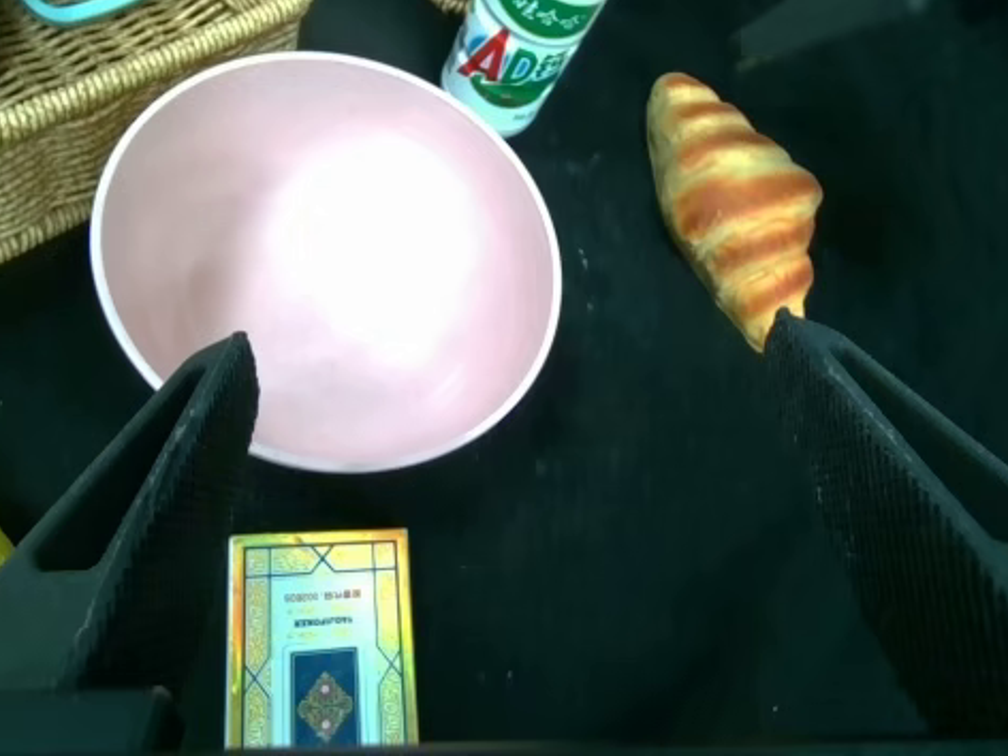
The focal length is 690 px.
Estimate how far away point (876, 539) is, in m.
0.09
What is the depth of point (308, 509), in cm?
25.4
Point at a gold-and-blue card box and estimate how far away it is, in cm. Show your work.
Position in the image: (323, 639)
Opposite edges: (228, 643), (411, 636)
Apparent size = sqrt((411 - 228)^2 + (643 - 636)^2) = 183 px
Actual size: about 5.9 cm
Depth = focal length * actual size / apparent size = 690 * 5.9 / 183 = 22.2 cm
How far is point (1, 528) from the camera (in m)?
0.21
